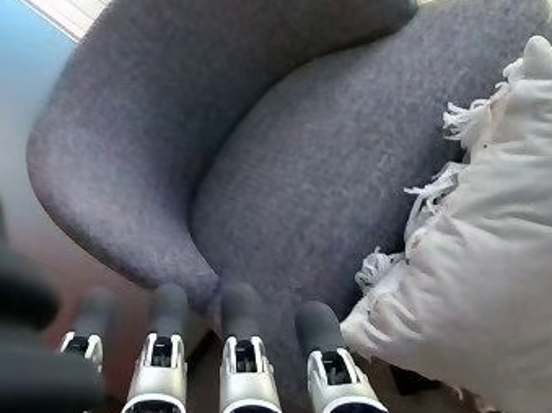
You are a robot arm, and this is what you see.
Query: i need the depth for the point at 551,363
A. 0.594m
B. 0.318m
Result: A
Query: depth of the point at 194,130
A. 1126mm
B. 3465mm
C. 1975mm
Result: A
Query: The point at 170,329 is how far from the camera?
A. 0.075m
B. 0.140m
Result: B
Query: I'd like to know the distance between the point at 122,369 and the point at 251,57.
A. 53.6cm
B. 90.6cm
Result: B
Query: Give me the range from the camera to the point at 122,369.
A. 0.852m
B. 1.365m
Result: B
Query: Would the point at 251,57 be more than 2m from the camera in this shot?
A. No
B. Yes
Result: A
